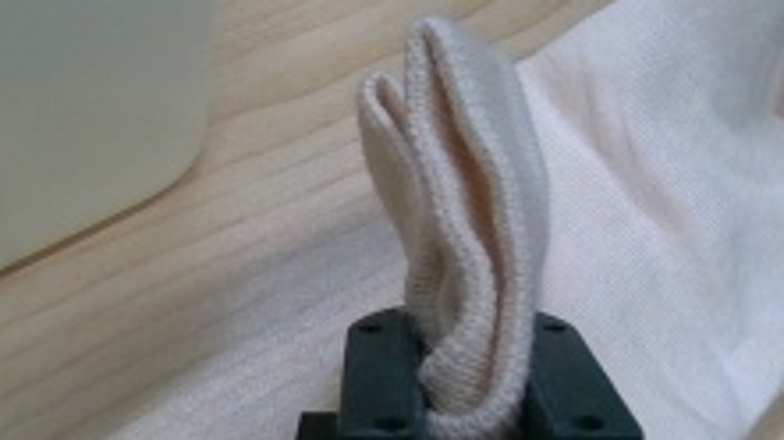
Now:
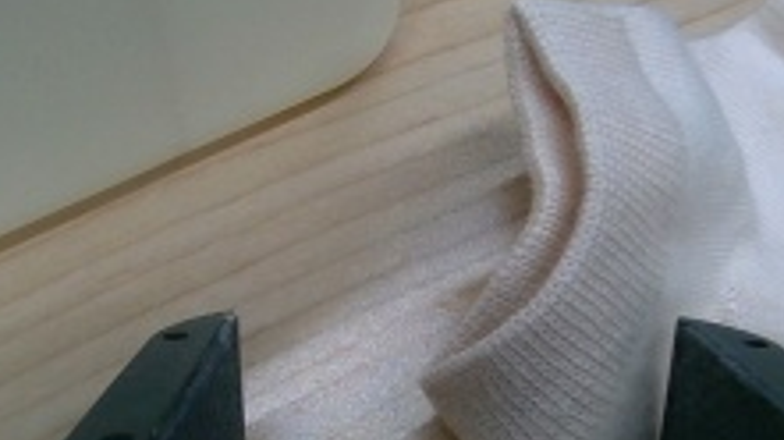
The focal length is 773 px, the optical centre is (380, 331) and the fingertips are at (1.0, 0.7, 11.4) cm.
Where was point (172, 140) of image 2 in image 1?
[4, 253]
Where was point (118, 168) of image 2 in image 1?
out of view
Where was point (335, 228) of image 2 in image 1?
[154, 323]
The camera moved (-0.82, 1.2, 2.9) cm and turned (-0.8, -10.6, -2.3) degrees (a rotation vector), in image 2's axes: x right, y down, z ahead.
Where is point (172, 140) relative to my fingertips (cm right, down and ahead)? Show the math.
In image 1: (4, 253)
Lens distortion: small
With the camera's turn undone = (4, 253) rotated by (0.8, 10.6, 2.3) degrees = (171, 236)
Shift in y = 236 − 140 = 96 px
Pixels from centre = 236 − 331 = -95 px
Depth = (focal length × move down − pixels from centre × move ahead) / shift = (773 × 1.2 − (-95) × 2.9) / 96 = (927.6 − (-275.5)) / 96 = 1203.1 / 96 = 12.5 cm
Right of the camera = (x − centre x) × depth / focal length = (172 − 380) × 12.5 / 773 = -3.4 cm
Down from the camera = (y − centre y) × depth / focal length = (140 − 331) × 12.5 / 773 = -3.1 cm
From the fingertips = (right, down, depth) − fingertips = (-3.4, -3.1, 12.5) − (1.0, 0.7, 11.4) = (-4.4, -3.8, 1.1) cm
Between the fingers? no
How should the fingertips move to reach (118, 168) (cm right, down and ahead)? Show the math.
In image 1: out of view, so can't triangulate
Depth ≈ 12.2 cm
Right of the camera = (x − centre x) × depth / focal length = (118 − 380) × 12.2 / 773 = -4.1 cm
Down from the camera = (y − centre y) × depth / focal length = (168 − 331) × 12.2 / 773 = -2.6 cm
From the fingertips = (right, down, depth) − fingertips = (-4.1, -2.6, 12.2) − (1.0, 0.7, 11.4) = (-5.1, -3.3, 0.8) cm
Between the fingers? no
